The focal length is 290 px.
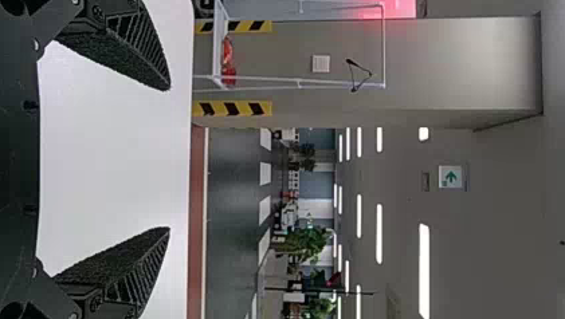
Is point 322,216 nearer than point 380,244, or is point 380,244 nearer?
point 380,244

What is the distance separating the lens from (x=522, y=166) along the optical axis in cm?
216.4

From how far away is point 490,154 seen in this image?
2541 mm

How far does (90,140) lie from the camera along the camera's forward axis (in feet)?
1.18

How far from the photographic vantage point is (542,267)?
6.517ft

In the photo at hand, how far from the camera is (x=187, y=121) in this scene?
2.066 feet

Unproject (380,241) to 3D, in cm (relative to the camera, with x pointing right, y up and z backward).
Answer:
(208.2, -175.7, -616.7)

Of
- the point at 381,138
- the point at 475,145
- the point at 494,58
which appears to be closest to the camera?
the point at 494,58

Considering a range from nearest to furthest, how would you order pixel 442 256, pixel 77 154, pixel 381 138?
pixel 77 154 < pixel 442 256 < pixel 381 138

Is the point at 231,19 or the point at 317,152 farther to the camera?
the point at 317,152

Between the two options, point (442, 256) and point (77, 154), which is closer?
point (77, 154)

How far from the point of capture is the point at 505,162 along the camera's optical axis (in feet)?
7.71

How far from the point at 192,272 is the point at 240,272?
2.22m

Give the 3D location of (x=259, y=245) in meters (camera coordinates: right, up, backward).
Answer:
(-0.521, -1.976, -6.640)

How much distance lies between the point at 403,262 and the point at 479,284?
217.7cm

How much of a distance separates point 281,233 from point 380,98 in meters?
7.42

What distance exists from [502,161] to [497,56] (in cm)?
88.5

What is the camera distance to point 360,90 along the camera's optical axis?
2.09m

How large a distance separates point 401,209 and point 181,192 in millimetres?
4860

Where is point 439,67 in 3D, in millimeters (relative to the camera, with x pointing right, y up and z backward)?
(1116, 654, -2047)

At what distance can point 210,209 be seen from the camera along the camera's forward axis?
328.2 cm

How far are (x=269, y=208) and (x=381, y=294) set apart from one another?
3.62 metres

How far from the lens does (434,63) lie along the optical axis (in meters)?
2.05
